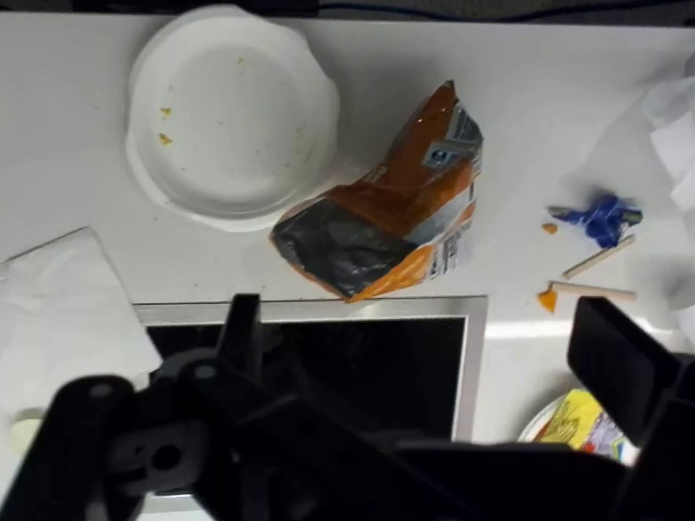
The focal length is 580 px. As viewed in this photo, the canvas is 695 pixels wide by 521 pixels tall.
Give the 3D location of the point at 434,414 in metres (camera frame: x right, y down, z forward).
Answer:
(0.074, 0.133, 0.506)

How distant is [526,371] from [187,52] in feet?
1.207

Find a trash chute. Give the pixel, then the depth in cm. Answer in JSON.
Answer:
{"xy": [471, 365], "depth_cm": 49.1}

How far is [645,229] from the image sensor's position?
1.582 ft

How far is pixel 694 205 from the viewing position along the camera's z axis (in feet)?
1.386

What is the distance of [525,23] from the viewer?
1.377 feet

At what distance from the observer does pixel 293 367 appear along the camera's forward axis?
0.471 m

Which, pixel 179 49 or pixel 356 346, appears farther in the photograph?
pixel 356 346

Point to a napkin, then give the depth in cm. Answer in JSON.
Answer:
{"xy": [50, 314], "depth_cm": 41.3}

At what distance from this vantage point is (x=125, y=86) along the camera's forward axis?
1.243ft

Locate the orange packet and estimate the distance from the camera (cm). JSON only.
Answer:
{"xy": [404, 207], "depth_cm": 31.1}

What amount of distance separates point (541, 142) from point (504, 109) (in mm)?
40

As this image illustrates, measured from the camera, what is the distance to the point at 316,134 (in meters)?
0.407

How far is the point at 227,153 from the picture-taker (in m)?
0.404

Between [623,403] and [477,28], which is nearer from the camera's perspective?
[623,403]

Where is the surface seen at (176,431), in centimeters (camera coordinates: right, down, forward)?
(-3.3, 3.3, 11.0)

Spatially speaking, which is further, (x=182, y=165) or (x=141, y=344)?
(x=141, y=344)

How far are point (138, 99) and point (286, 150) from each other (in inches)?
4.13

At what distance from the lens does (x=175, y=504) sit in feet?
1.571

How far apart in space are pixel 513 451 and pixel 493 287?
38.5cm
